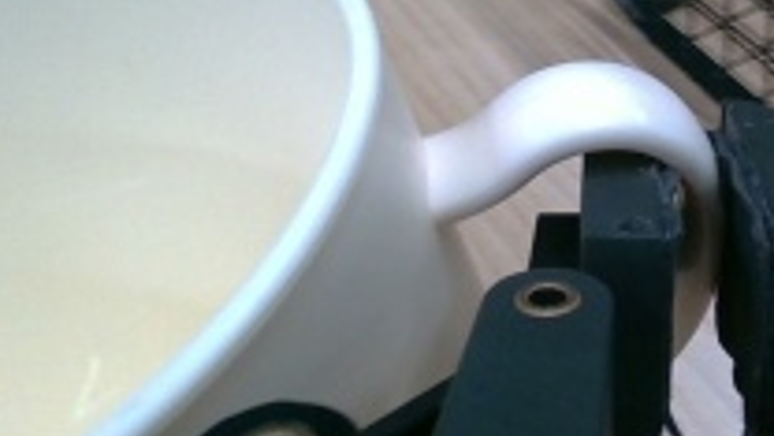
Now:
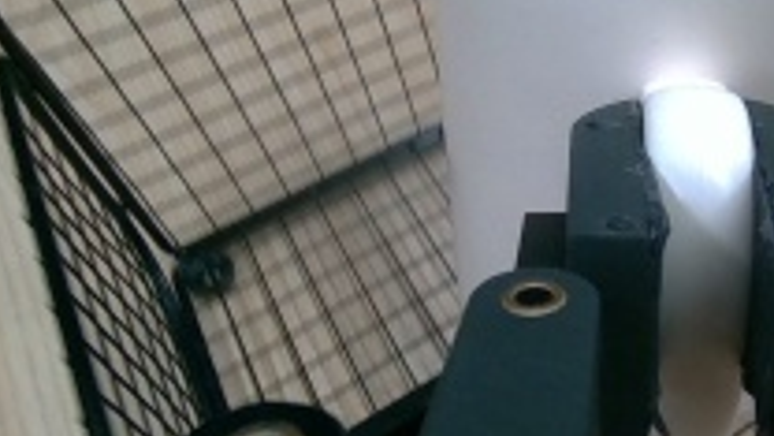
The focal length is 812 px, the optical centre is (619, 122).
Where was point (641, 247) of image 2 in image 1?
on the gripper
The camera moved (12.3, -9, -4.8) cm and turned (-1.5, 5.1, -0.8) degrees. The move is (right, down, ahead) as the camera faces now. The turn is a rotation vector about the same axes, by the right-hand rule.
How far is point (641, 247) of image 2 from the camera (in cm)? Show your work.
Same point in image 1: it moves with the camera, so can't triangulate
Estimated depth ~ 7.3 cm
